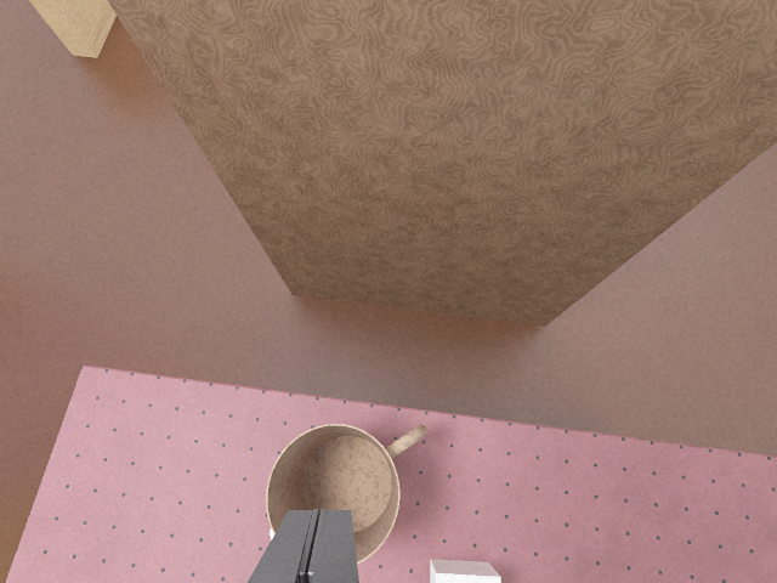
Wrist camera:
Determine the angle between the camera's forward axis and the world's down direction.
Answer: Approximately 20 degrees
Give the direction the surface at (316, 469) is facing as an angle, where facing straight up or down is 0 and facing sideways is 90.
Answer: Approximately 0 degrees
